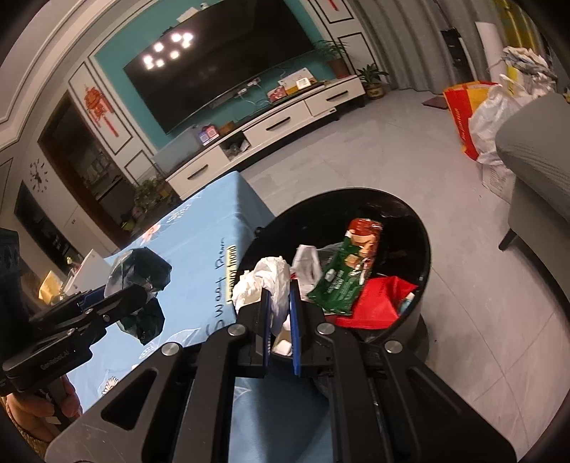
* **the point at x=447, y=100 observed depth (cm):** 65.2
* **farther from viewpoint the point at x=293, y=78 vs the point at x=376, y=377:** point at x=293, y=78
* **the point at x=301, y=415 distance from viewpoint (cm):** 18.2
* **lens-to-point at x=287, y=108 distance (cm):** 169.7
